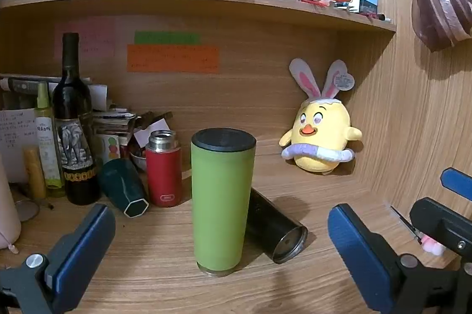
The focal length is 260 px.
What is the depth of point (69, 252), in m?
0.069
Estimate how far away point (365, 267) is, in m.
0.071
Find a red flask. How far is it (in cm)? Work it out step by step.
Position in the image: (163, 168)
Opposite edges: (145, 169), (181, 166)
Size in pixels = sqrt((181 - 145)**2 + (169 - 166)**2) = 36 px
True size ~ 6.0 cm
Distance = focal length * true size / size in pixels = 260 * 6.0 / 36 = 43.3 cm
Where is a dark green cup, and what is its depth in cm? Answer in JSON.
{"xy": [123, 191], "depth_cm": 38.0}
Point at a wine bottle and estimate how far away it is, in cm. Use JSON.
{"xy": [73, 126], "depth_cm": 35.5}
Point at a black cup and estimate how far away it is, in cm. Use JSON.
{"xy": [274, 229], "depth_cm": 31.7}
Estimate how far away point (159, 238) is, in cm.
35.3
